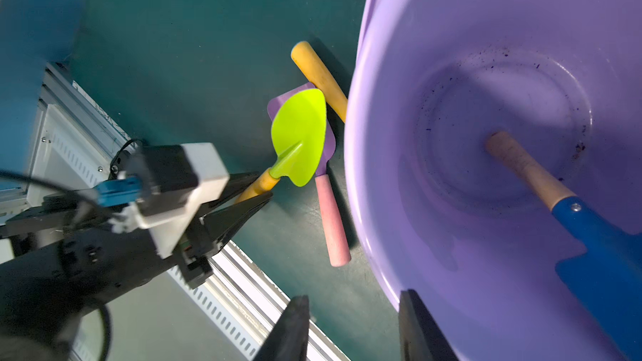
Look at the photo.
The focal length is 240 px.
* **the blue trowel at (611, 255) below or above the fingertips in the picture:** above
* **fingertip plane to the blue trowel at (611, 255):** 3.4cm
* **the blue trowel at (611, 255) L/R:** right
